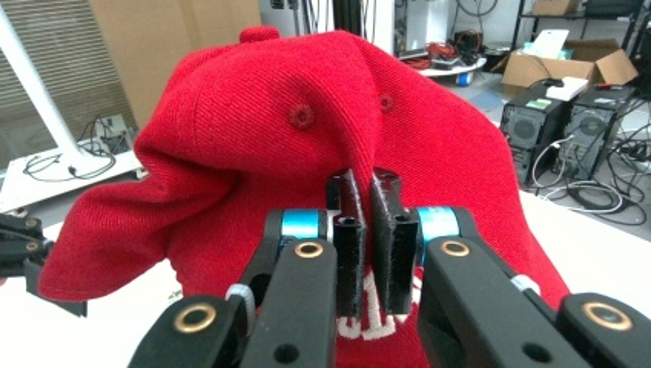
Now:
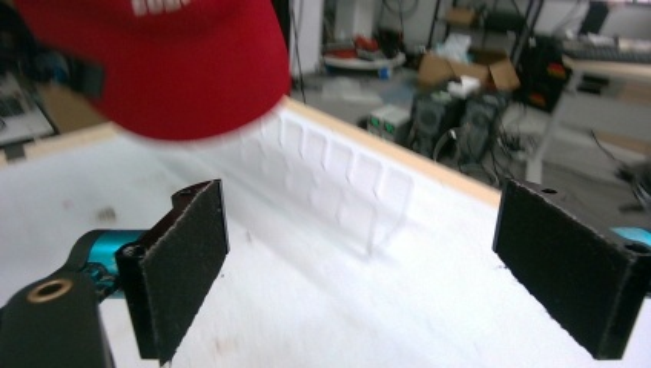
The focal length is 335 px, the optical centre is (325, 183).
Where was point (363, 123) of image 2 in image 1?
hidden
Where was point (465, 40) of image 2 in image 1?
[562, 34]
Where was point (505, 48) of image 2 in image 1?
[616, 37]
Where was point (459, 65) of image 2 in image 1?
[556, 63]
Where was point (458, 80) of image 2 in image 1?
[559, 84]
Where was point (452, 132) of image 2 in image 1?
[555, 144]
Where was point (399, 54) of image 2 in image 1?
[480, 59]
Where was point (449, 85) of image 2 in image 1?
[548, 90]
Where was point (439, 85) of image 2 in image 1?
[533, 89]
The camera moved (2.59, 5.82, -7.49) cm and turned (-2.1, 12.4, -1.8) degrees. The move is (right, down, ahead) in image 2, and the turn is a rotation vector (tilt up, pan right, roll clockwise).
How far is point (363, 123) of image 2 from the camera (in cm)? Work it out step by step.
In image 1: hidden, so can't triangulate
Estimated depth: about 203.9 cm
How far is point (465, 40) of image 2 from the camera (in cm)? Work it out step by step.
In image 1: (562, 34)
Lens distortion: small
Corrected for the turn = (562, 34) rotated by (2.1, -12.4, 1.8) degrees = (473, 43)
Disparity in x = 473 - 465 = 8 px, too small to triangulate
Estimated depth: about 241.9 cm
